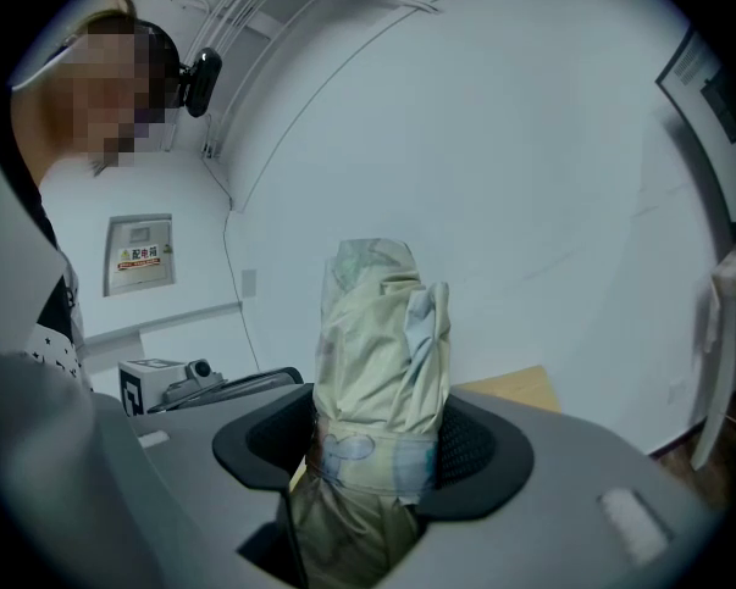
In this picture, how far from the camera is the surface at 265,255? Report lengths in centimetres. About 99.8 cm
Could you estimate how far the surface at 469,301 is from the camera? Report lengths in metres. About 0.459 m
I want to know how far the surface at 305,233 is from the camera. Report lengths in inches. About 30.5 in
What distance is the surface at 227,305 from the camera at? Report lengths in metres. About 1.018 m
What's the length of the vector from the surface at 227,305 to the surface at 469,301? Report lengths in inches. About 51.4 in
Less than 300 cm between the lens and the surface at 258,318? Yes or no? Yes
